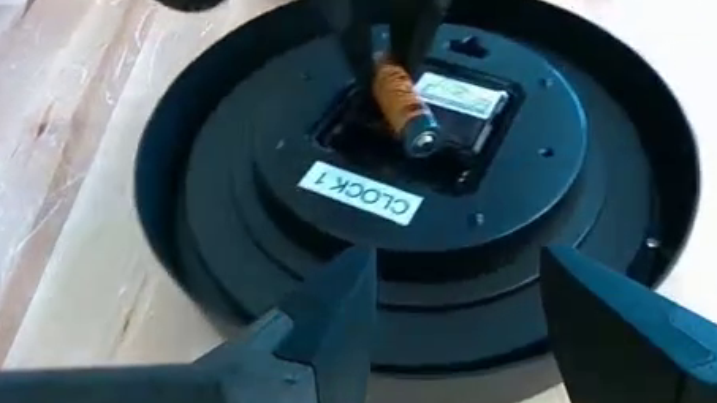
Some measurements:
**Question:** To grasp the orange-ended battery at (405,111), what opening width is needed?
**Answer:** The orange-ended battery at (405,111): about 14 mm.

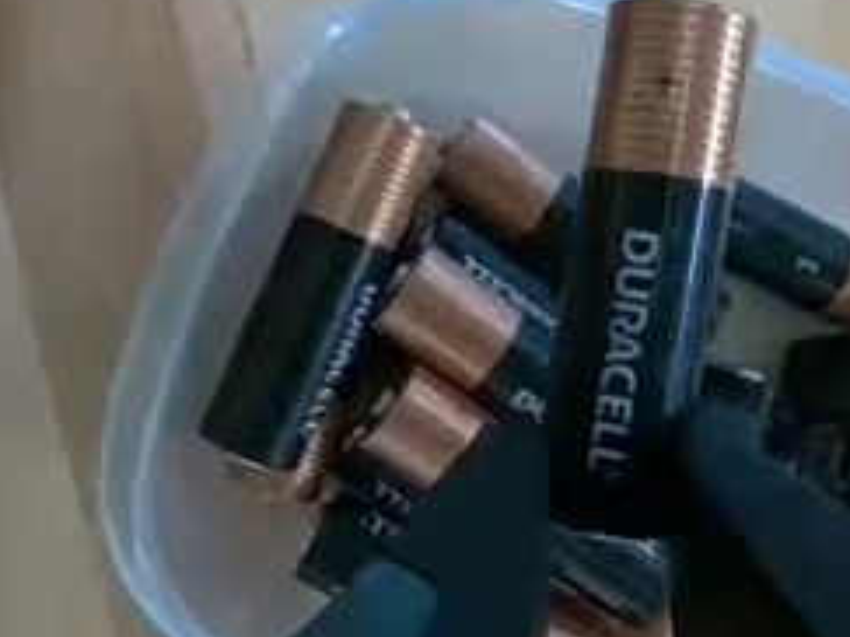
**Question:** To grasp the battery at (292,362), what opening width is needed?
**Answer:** The battery at (292,362): about 15 mm.

